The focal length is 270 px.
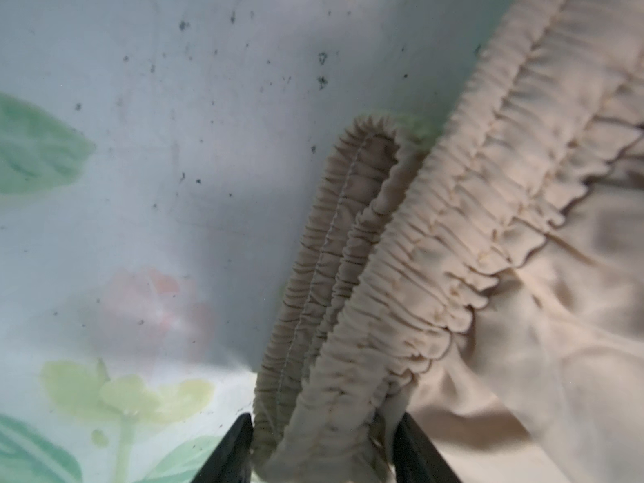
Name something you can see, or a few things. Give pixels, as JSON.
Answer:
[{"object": "bunched waistband", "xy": [406, 270]}]

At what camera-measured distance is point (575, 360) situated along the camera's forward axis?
81mm

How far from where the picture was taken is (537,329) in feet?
0.251

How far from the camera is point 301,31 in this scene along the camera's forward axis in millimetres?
91

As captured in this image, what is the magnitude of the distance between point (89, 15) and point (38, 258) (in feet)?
0.215

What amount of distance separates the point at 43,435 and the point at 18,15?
122 mm

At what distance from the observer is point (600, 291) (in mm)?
72

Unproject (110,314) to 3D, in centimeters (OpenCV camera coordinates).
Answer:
(-7.2, 2.3, 9.2)

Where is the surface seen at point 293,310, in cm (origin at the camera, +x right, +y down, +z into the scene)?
(-1.0, 2.3, 9.4)

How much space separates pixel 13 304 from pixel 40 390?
1.19 inches

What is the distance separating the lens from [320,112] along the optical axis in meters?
0.097

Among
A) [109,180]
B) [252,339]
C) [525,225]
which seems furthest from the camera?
[252,339]

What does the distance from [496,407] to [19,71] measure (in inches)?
6.53

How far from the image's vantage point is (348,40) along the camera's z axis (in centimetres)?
9.5

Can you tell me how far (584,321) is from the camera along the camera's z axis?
77 millimetres

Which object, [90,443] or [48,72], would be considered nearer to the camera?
[48,72]

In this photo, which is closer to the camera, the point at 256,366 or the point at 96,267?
the point at 96,267

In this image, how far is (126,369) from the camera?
9.7 centimetres
